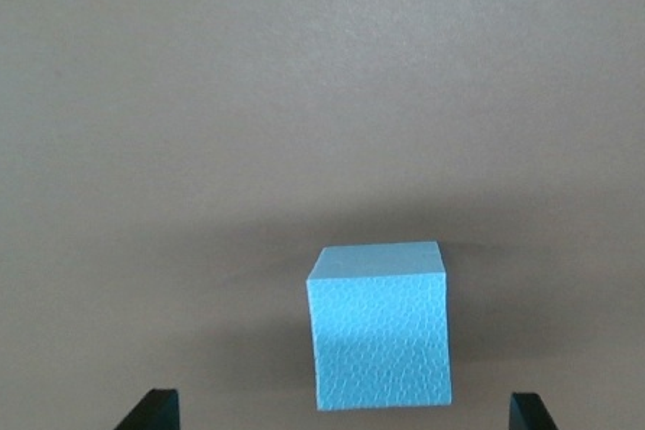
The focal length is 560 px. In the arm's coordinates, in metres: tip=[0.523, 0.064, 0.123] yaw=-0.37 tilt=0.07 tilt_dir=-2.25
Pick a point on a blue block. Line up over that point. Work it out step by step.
Blue block: at (379, 316)
Going straight down, the gripper lands at: (357, 337)
Error right in the image ≈ 0.008 m
Error up in the image ≈ 0.009 m
Image right, in the arm's axes = (cos(yaw), sin(yaw)) = (cos(-0.37), sin(-0.37)) = (0.932, -0.362)
Image up, in the arm's axes = (-sin(yaw), cos(yaw)) = (0.362, 0.932)
Move = error right × image right + error up × image up = 0.008 × (0.932, -0.362) + 0.009 × (0.362, 0.932) = (0.011, 0.005) m
Goal = tip + move = (0.523, 0.064) + (0.011, 0.005) = (0.534, 0.069) m
Length of the move = √(0.011² + 0.005²) = 0.012 m
Lined up before the move (within 0.02 m)? 0.012 < 0.02, so yes
